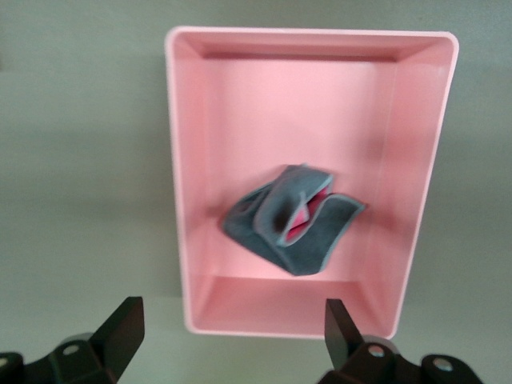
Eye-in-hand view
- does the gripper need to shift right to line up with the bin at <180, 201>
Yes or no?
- No.
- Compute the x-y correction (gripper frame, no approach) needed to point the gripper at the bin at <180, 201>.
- Left: 0.065m; up: 0.035m.
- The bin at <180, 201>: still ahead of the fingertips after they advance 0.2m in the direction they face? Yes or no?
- No.
